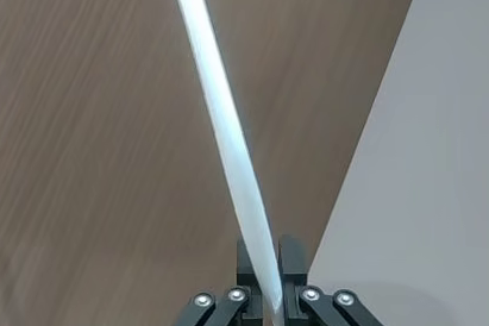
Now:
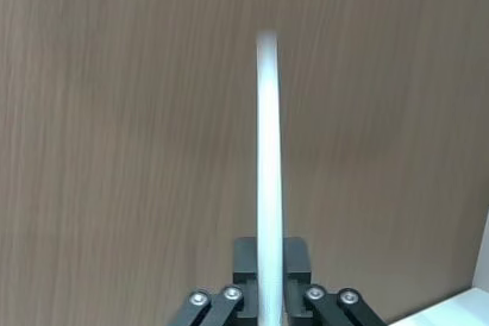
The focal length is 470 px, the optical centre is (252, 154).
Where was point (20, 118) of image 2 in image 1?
out of view
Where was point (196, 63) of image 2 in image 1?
[29, 136]
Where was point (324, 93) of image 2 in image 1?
[152, 185]
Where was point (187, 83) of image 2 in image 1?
[13, 153]
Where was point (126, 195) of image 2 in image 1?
out of view
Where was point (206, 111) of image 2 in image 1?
[26, 182]
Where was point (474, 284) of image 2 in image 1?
out of view
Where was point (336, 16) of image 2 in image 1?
[178, 120]
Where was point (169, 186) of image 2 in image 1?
out of view
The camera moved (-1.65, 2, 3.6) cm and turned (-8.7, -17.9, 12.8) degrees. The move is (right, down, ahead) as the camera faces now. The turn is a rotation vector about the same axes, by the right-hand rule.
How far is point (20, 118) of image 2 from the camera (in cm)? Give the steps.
Same point in image 1: out of view, so can't triangulate
Depth by eye ≈ 24.3 cm
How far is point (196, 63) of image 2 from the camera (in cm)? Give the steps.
Same point in image 1: (29, 136)
Lens distortion: small
Corrected for the turn = (29, 136) rotated by (8.7, 17.9, -12.8) degrees = (182, 99)
Disparity in y = 99 - 63 = 36 px
Pixels from centre = 99 - 154 = -55 px
Depth = (focal length * move down - pixels from centre * move ahead) / disparity = (470 * 2 - (-55) * 3.6) / 36 = (940 - (-198)) / 36 = 1138 / 36 = 31.6 cm
